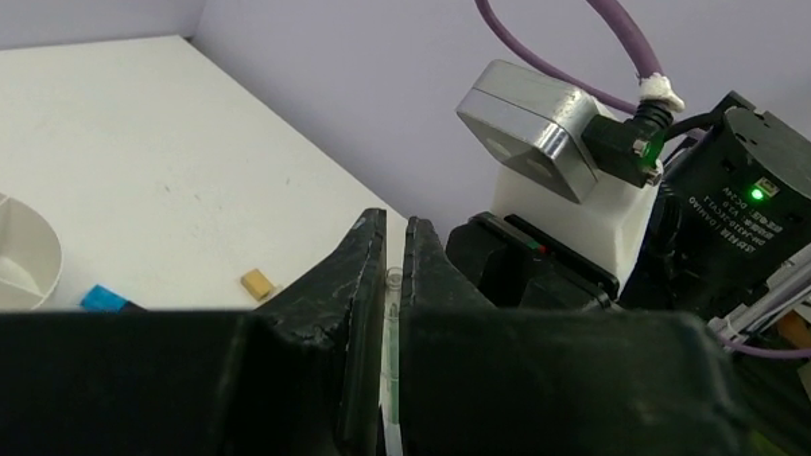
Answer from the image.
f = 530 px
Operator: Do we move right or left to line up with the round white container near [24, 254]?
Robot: left
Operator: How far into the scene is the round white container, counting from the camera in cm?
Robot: 43.7
